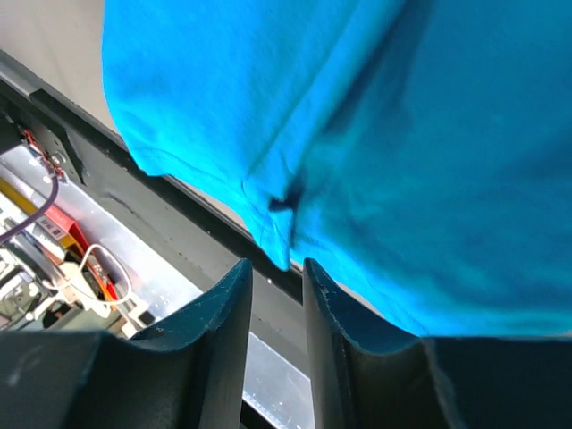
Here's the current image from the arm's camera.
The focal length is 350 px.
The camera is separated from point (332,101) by 3.6 inches.
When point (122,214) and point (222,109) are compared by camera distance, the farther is point (122,214).
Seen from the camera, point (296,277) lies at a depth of 9.2 inches.
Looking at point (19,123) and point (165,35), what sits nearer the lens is point (165,35).
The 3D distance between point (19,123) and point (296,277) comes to 12.8 inches.
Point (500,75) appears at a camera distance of 3.1 inches.
